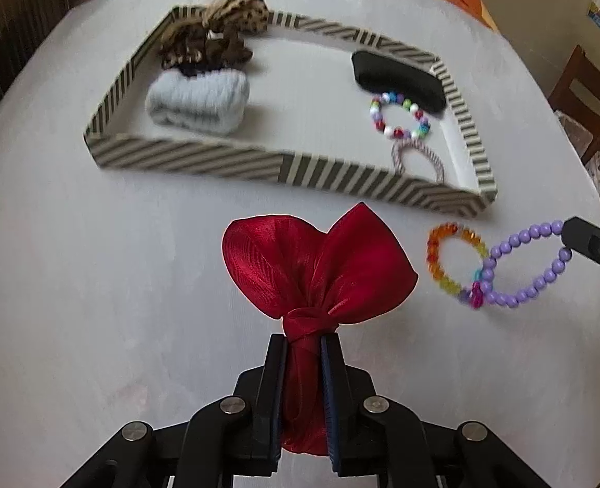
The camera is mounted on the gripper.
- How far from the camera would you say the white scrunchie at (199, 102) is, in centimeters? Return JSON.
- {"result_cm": 20.8}
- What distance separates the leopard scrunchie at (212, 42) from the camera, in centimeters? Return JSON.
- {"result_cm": 25.9}
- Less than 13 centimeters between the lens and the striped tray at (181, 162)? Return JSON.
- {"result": false}
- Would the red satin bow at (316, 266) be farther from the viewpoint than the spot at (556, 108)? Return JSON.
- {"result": false}
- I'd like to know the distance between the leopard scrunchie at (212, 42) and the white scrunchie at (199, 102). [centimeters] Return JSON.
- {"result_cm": 10.8}
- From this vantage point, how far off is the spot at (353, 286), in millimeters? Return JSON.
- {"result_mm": 128}
